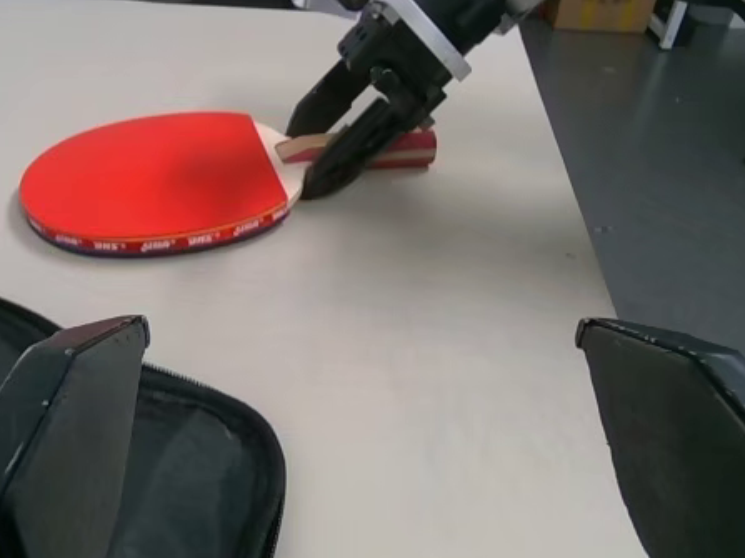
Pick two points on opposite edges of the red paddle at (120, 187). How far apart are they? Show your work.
Actual size ≈ 16.2 cm
Opposite edges: (20, 197), (304, 171)
Size in the image = √((304 − 20)² + (197 − 171)²) = 285 px
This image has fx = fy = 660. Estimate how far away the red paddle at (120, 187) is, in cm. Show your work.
Distance from the camera = focal length × actual size ÷ size in the image = 660 × 16.2 ÷ 285 = 37.5 cm
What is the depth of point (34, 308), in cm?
31.9
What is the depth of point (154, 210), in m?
0.356
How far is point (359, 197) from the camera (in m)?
0.390
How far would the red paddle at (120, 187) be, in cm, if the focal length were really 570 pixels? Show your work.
Distance from the camera = focal length × actual size ÷ size in the image = 570 × 16.2 ÷ 285 = 32.4 cm
